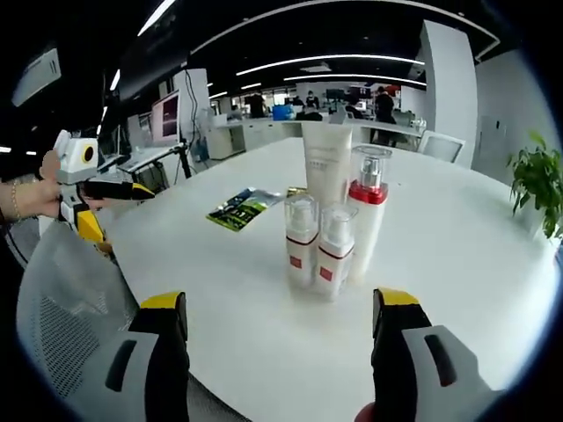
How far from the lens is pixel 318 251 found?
179 mm

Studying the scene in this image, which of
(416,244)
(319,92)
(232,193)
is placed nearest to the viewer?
(416,244)

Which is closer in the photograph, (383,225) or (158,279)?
(158,279)

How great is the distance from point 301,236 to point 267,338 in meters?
0.12

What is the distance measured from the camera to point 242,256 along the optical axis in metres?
0.29

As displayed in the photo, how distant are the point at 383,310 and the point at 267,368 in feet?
0.47

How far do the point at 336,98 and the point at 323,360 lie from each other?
212.67 inches

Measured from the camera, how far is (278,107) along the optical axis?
2.56 meters

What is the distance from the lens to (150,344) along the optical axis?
48 mm

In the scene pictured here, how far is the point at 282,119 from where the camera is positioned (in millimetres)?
2604

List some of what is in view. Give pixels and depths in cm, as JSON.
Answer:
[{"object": "centre-frame white red-banded plastic bottles", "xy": [321, 251], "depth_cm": 17.3}]

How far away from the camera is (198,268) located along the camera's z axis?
270mm

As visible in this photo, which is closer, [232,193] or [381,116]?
[232,193]

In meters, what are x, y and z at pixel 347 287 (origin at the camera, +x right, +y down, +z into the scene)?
(0.090, 0.100, 0.218)

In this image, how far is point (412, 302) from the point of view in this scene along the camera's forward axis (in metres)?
0.07

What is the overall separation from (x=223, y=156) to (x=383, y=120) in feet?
11.07

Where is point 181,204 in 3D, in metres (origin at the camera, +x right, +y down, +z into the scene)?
(-0.275, -0.021, 0.478)

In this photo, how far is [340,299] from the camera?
0.675 ft
